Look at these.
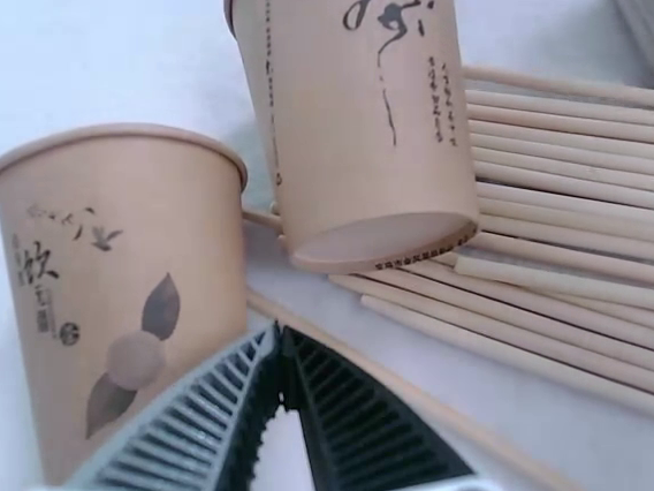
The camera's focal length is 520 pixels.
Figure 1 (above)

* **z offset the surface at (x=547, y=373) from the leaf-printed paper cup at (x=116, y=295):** 1 inch
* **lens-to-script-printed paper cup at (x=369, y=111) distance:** 5 inches
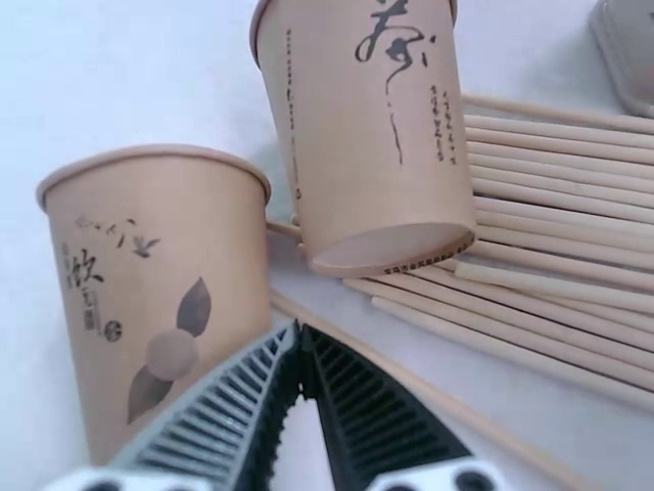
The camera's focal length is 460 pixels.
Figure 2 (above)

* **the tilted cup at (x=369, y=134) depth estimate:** 5 inches
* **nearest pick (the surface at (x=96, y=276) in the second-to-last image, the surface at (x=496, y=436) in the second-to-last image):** the surface at (x=96, y=276) in the second-to-last image
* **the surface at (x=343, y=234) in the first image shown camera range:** 5 inches
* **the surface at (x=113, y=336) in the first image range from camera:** 5 inches
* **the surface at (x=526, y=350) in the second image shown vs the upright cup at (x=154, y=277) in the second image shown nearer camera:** the upright cup at (x=154, y=277) in the second image shown
